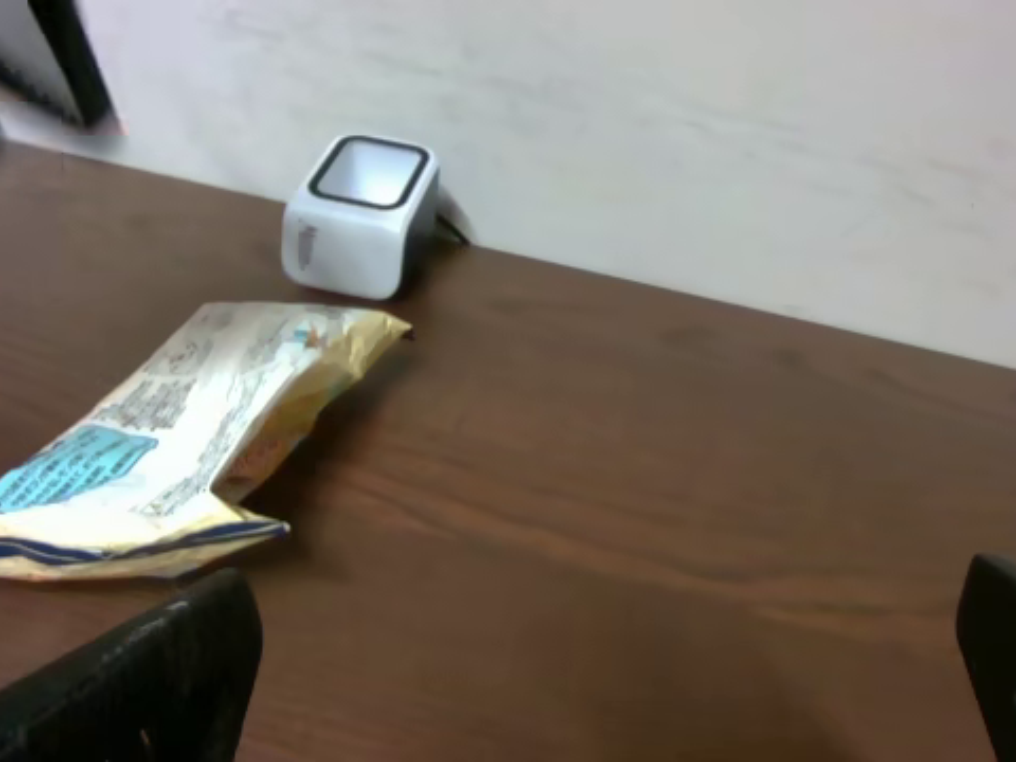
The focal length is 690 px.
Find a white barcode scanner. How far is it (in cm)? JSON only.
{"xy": [360, 212], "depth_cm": 48.1}
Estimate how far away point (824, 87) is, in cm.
52.7
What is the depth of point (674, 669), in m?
0.284
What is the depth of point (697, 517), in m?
0.368
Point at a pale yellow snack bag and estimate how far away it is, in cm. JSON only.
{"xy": [117, 506], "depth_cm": 24.7}
